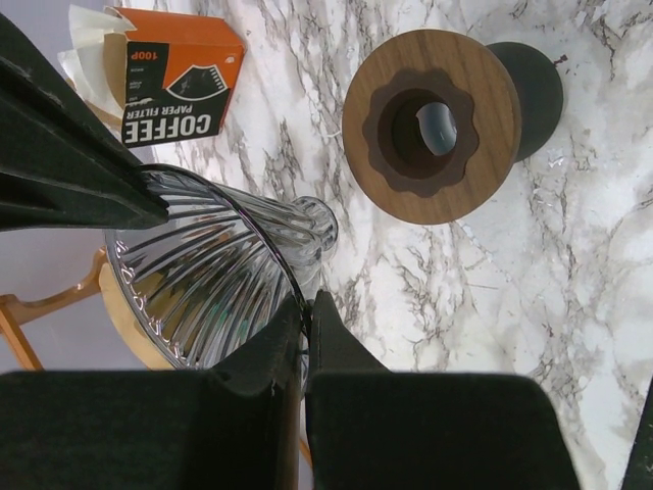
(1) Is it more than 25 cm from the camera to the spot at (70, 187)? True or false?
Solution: False
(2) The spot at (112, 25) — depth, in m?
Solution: Around 0.366 m
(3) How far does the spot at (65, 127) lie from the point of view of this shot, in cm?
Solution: Around 12.2 cm
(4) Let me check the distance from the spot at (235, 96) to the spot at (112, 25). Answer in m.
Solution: Around 0.161 m
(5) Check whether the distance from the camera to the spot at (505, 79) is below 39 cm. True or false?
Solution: True
